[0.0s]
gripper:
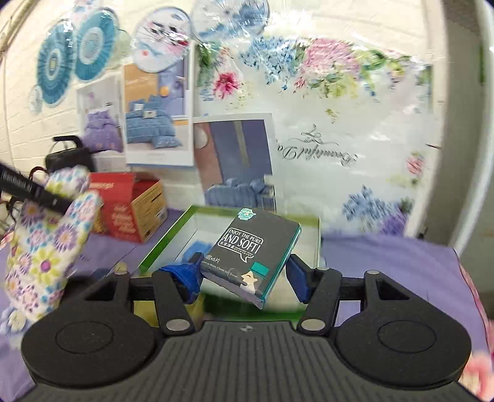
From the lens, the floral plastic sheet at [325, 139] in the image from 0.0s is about 0.407 meters away.
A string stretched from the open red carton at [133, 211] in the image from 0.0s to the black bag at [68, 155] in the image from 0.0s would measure 0.284 meters.
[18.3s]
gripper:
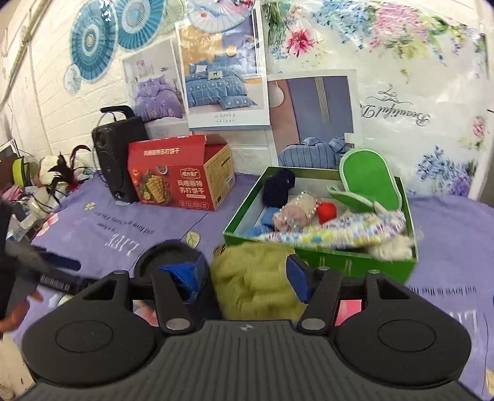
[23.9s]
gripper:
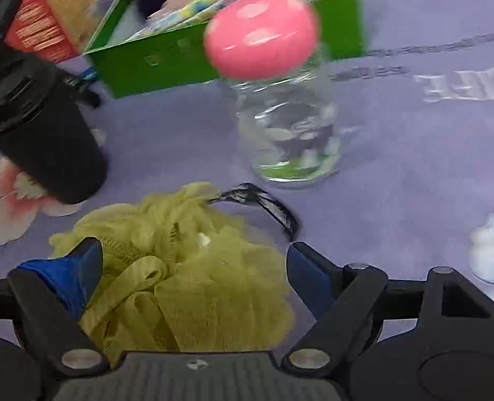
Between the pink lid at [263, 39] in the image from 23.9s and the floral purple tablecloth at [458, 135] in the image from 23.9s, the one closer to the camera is the pink lid.
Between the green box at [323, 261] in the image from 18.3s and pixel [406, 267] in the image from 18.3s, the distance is 0.114 meters.
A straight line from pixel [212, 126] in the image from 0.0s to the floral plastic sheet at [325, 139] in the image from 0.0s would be 0.219 meters long.
